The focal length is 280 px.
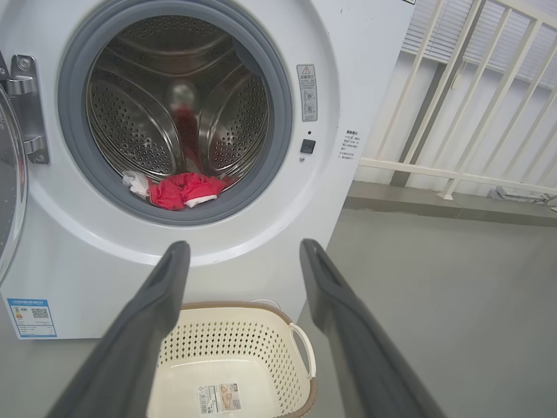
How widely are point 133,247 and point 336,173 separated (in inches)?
15.01

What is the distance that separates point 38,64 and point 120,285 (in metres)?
0.364

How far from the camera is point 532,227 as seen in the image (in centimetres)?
194.8

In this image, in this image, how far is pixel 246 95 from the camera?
28.58 inches

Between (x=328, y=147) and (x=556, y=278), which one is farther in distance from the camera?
(x=556, y=278)

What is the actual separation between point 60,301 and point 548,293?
170.1 centimetres

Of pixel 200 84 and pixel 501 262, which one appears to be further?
pixel 501 262

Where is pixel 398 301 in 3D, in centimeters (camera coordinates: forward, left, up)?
(94.8, -38.7, -30.1)

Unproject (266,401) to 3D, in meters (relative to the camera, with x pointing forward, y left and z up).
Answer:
(0.538, 0.023, -0.384)

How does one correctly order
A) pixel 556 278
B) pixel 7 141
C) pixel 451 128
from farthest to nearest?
pixel 451 128
pixel 556 278
pixel 7 141

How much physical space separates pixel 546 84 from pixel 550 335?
1393mm

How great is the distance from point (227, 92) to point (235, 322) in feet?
1.812

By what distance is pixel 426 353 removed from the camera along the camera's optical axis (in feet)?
2.527

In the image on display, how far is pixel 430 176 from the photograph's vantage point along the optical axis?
185.0 cm

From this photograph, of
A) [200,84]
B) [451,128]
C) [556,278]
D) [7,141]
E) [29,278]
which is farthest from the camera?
[451,128]

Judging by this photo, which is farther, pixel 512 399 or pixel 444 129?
pixel 444 129

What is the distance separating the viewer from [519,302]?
1.113m

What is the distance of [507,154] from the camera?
1.855 m

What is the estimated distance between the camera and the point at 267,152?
474 millimetres

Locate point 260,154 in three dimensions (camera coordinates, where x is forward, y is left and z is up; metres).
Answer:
(0.495, 0.031, 0.094)

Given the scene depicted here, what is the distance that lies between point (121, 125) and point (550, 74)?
2123 mm

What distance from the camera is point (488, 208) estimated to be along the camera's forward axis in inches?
71.37

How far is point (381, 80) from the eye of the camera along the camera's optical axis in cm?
44.9
